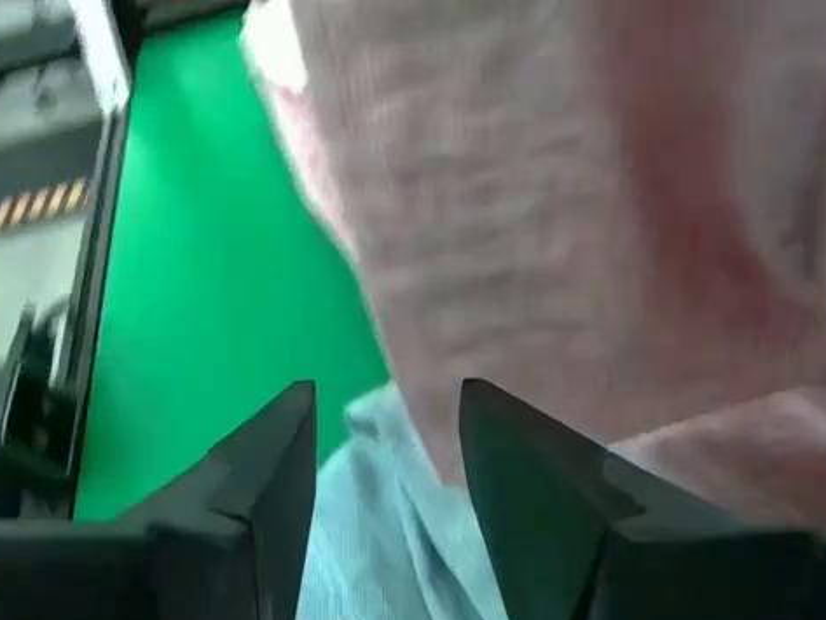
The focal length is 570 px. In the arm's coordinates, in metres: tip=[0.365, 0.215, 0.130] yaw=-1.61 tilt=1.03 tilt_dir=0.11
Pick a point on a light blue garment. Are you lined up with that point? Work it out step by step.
Light blue garment: at (383, 507)
Going straight down, the gripper lands at: (441, 544)
Offset right in the image ≈ -0.020 m
Offset up in the image ≈ 0.017 m
Image right, in the arm's axes = (cos(yaw), sin(yaw)) = (cos(-1.61), sin(-1.61)) = (-0.039, -0.999)
Image up, in the arm's axes = (-sin(yaw), cos(yaw)) = (0.999, -0.039)
Move = offset right · image right + offset up · image up = -0.020 · (-0.039, -0.999) + 0.017 · (0.999, -0.039) = (0.018, 0.019) m
Target = tip + move = (0.365, 0.215) + (0.018, 0.019) = (0.383, 0.234) m
Distance to move = √(0.018² + 0.019²) = 0.026 m
Lined up (within 0.02 m)? 0.026 ≥ 0.02, so no
